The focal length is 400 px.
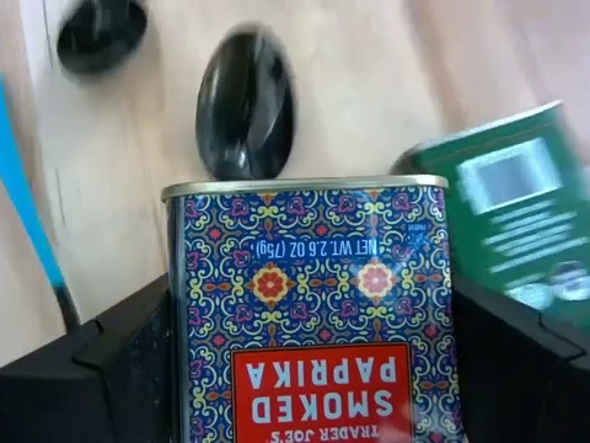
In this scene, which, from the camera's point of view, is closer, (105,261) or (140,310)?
(140,310)

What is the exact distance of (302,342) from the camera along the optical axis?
8.0cm

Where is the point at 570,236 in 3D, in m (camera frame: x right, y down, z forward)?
(0.086, 0.005, 0.128)

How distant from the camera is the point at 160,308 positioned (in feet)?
0.256

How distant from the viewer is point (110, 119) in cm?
17.9

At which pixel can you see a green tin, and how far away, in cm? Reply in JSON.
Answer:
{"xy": [524, 209], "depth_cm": 12.9}

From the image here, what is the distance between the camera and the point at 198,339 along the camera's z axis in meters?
0.079

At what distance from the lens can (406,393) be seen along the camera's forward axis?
0.266 ft

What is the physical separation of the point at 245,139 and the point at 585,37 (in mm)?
160

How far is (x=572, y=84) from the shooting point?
0.594 feet

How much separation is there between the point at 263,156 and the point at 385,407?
10.4 centimetres

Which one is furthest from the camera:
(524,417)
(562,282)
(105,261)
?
(105,261)

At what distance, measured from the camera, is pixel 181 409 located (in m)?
0.079

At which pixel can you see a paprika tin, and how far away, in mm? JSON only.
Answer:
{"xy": [309, 302], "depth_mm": 82}

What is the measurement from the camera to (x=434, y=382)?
82mm

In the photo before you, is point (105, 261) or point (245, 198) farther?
point (105, 261)

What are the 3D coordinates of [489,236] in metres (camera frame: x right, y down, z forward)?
(0.060, 0.005, 0.127)

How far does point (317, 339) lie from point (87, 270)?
13.0cm

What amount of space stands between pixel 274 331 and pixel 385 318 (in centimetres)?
2.3
